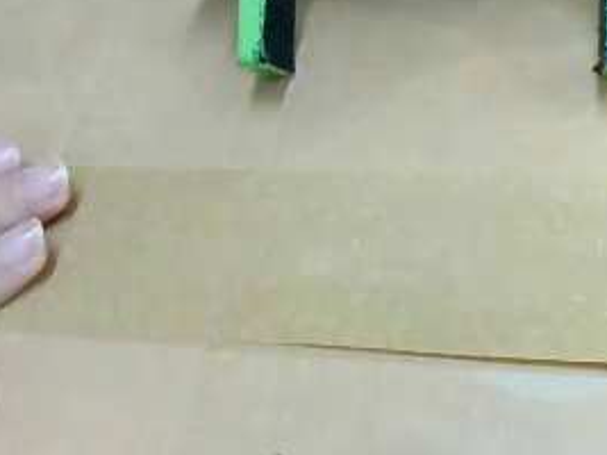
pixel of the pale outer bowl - not found
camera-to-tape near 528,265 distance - 170 millimeters
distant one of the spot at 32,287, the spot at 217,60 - the spot at 217,60
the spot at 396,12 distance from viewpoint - 228 millimeters
